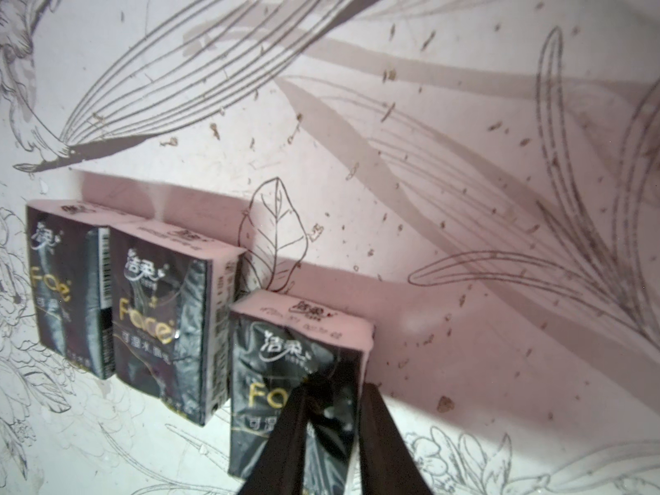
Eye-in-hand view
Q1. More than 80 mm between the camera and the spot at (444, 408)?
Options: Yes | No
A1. Yes

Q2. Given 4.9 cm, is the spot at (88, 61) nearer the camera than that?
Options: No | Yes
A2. No

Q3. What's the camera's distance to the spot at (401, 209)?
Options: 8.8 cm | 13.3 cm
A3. 8.8 cm

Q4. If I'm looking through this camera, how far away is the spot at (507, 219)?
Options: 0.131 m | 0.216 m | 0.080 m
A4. 0.080 m

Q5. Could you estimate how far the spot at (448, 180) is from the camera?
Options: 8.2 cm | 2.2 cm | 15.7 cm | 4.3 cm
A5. 8.2 cm

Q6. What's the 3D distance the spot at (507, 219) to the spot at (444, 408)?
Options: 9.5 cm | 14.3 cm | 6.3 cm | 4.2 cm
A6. 6.3 cm

